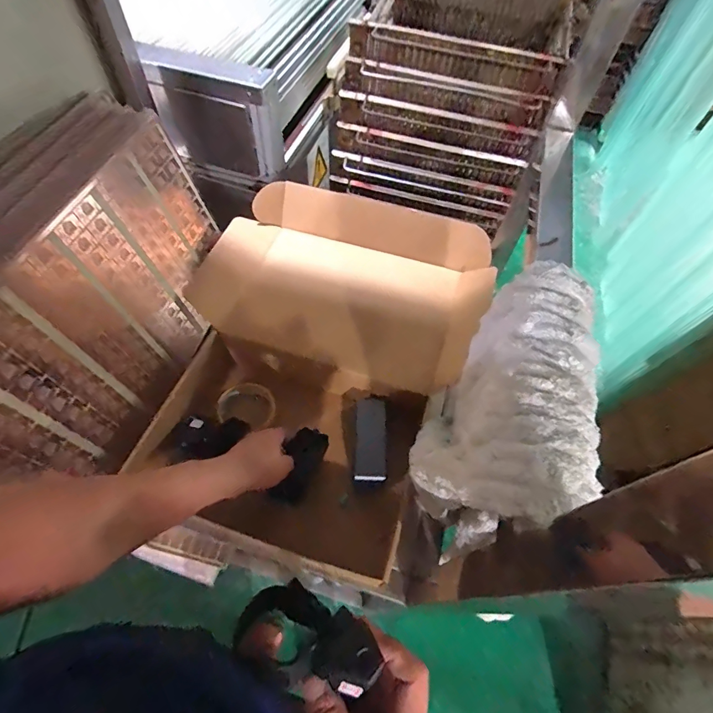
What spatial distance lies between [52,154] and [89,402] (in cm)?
31.6

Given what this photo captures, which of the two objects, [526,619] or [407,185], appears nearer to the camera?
[407,185]

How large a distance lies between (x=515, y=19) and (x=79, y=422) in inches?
48.45

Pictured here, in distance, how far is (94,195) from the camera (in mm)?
501

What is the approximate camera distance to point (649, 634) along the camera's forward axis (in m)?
1.018

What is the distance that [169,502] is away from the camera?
0.417 m

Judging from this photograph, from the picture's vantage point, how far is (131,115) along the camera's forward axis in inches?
22.38

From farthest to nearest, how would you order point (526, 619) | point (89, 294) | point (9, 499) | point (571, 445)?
point (526, 619) > point (89, 294) > point (9, 499) > point (571, 445)

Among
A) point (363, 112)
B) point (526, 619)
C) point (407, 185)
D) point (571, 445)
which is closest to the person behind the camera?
point (571, 445)

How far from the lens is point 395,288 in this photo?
73.0cm

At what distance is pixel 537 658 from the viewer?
47.40 inches

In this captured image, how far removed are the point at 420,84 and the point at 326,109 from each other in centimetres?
29.6

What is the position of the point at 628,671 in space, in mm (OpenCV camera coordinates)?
(695, 807, 1042)

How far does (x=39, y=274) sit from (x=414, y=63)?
2.456ft

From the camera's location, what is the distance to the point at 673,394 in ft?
3.190

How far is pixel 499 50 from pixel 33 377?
0.891 metres

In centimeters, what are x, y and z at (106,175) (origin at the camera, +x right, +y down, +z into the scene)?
(-32.6, -23.6, 53.0)

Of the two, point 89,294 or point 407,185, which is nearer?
point 89,294

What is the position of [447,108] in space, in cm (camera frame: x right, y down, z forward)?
(17.6, -48.3, 79.3)

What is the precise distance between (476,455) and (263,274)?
1.738ft

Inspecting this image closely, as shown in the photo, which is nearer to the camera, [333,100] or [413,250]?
[413,250]

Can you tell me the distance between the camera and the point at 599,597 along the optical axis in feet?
3.965

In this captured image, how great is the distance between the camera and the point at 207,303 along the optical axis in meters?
0.712
